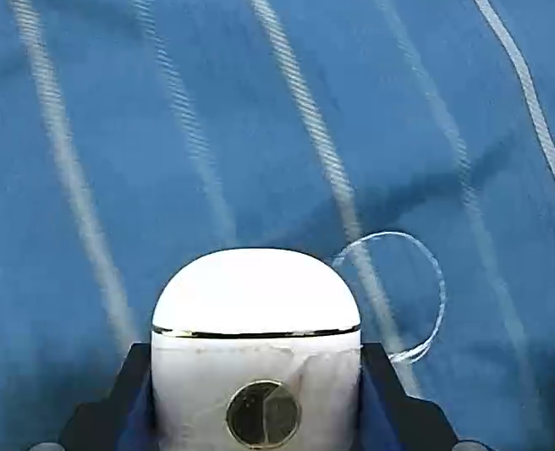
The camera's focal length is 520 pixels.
1. Find the distance between the surface at 76,248 and the camera. Answer in cm.
13.2
2. If you stretched a string from the surface at 433,374 straight to the surface at 124,8, how long would it be? Answer in cm.
13.6
3. how far away is the surface at 475,69 from the camera in this shot
Answer in cm.
13.9
4. What's the length of the vector from the surface at 404,403 to the surface at 216,191? Answer in cm.
7.2
5. Check which of the surface at 404,403 and the surface at 358,20 is farther from the camera.
surface at 358,20
